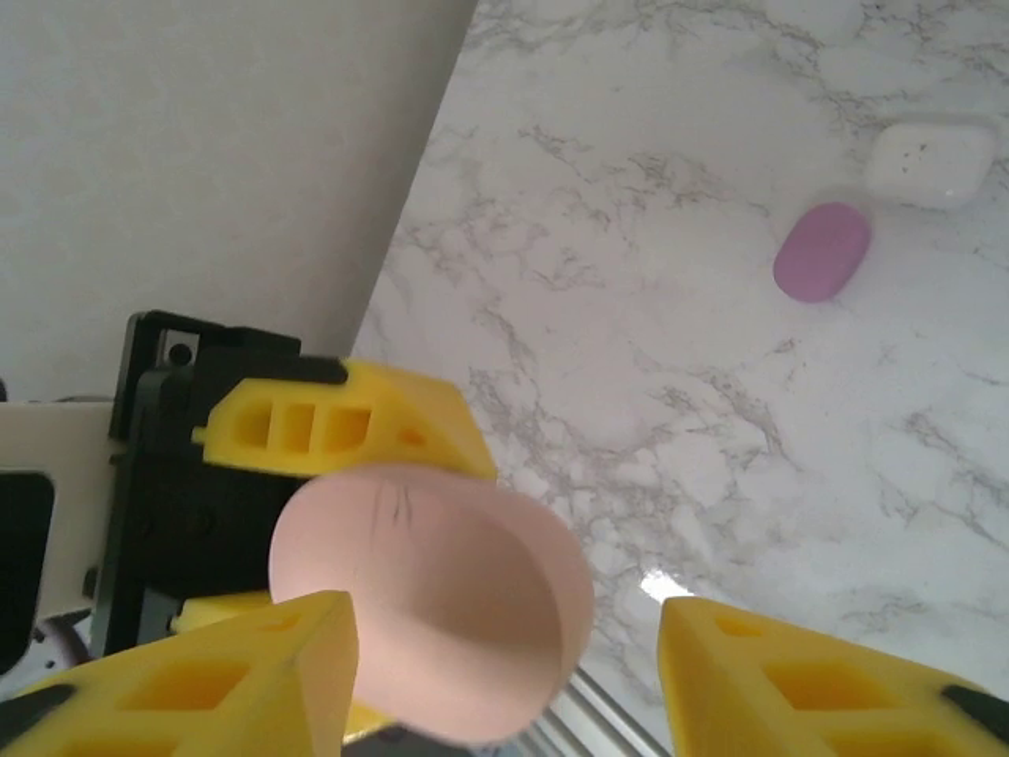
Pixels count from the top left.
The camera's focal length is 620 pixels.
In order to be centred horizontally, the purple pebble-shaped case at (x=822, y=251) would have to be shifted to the left.
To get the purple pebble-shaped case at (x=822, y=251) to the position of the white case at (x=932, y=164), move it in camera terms 4.6 centimetres to the right, 4.1 centimetres up and 2.8 centimetres back.
